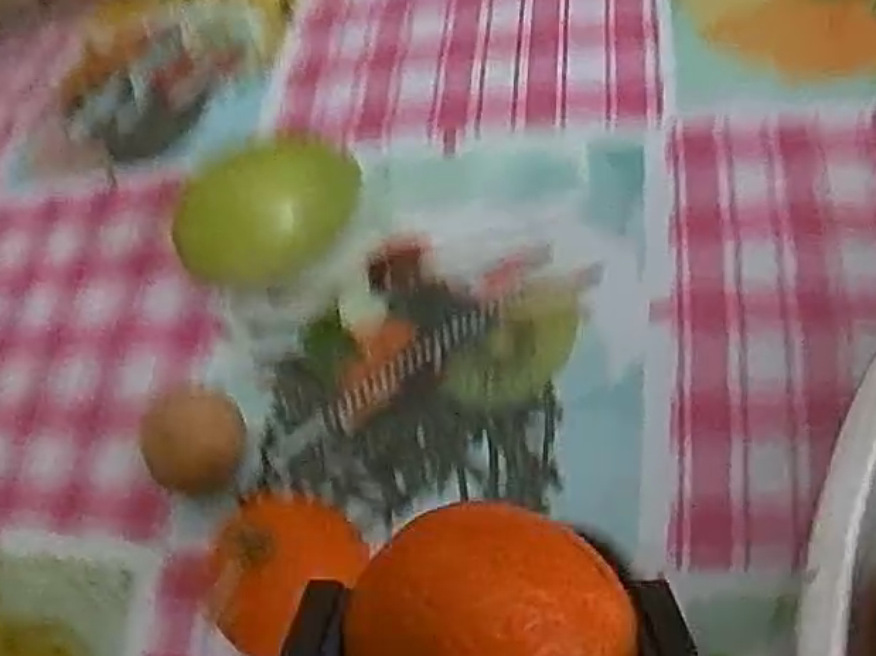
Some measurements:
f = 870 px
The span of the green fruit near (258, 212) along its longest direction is 0.054 m.
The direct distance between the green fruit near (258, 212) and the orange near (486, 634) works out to 0.148 m.
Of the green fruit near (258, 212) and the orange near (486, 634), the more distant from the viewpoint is the green fruit.
